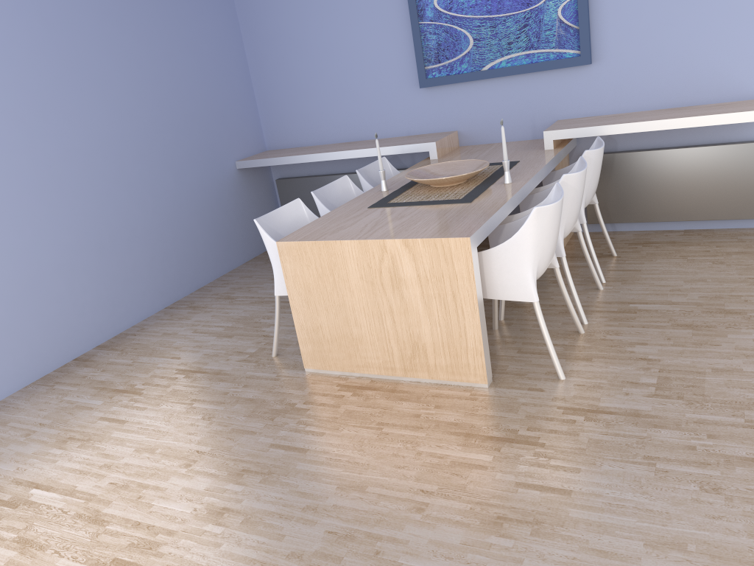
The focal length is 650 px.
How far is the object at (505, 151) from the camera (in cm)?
352.5
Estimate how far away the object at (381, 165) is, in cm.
388.3
